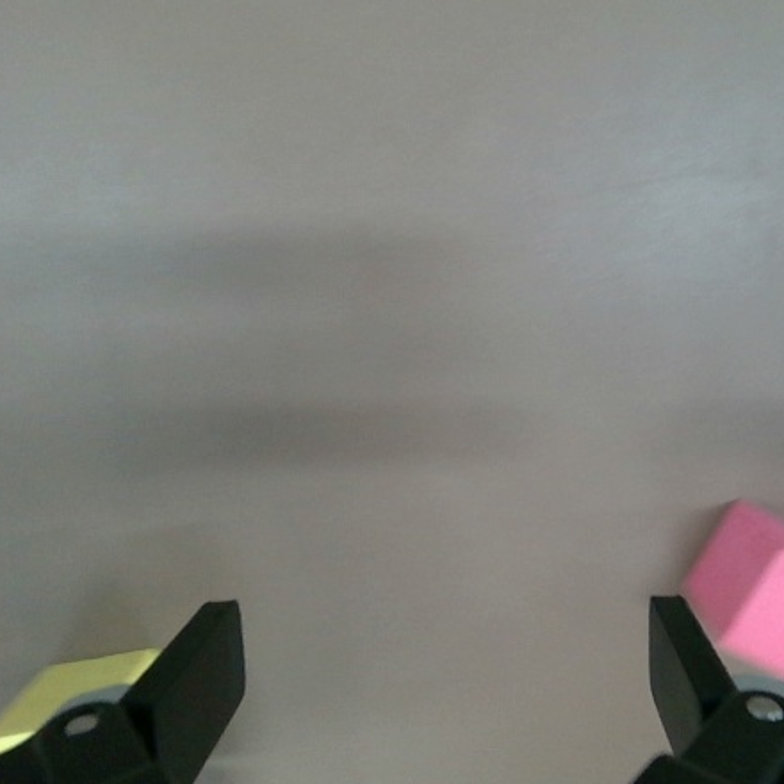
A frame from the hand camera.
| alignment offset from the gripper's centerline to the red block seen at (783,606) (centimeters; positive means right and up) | [15.6, -8.3] |
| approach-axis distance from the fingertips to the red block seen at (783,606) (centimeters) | 16.5 |
